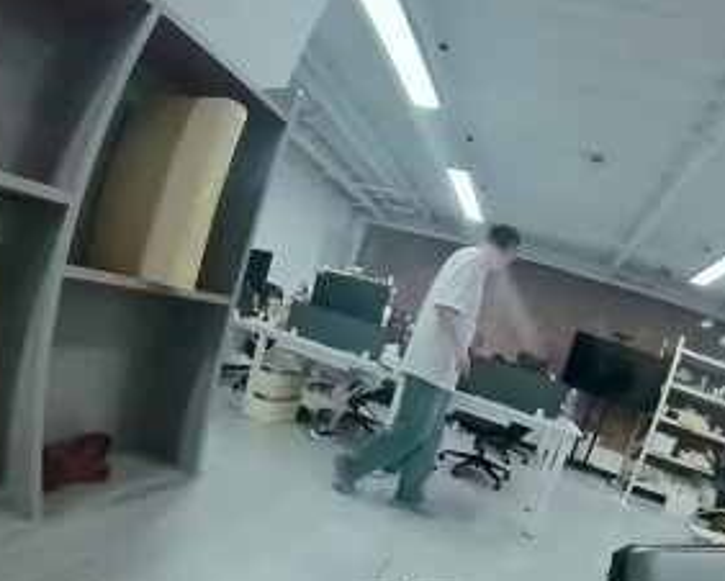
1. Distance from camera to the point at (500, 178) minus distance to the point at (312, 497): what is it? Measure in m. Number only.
2.16
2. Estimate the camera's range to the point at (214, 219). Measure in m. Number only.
0.62
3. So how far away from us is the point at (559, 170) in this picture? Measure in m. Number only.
3.55
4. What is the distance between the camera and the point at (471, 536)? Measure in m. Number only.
1.93
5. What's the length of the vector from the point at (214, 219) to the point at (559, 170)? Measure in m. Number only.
3.78
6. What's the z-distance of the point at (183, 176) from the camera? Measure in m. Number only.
0.46
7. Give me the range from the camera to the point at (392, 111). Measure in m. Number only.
3.61
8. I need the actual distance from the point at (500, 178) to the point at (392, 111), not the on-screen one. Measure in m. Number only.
1.40
